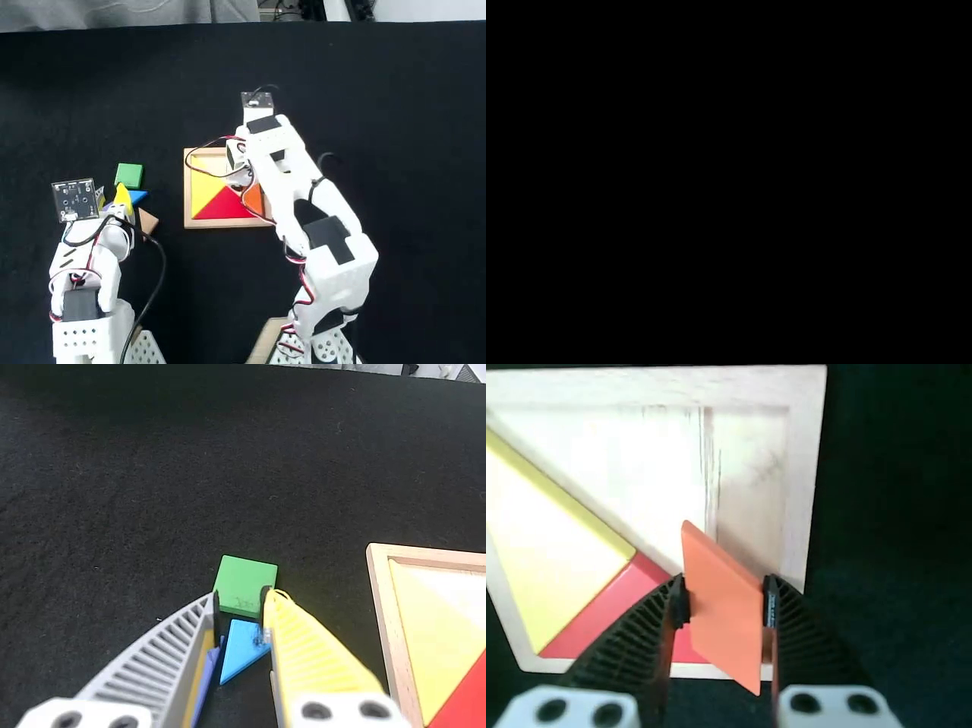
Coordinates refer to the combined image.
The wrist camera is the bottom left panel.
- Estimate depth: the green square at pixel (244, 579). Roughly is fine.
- 0.20 m.
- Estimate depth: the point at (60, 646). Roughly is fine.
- 0.18 m.
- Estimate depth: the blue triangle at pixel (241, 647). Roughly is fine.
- 0.18 m.
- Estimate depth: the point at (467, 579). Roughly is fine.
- 0.22 m.
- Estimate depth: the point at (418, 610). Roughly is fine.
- 0.21 m.
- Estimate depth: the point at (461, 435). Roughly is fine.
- 0.31 m.
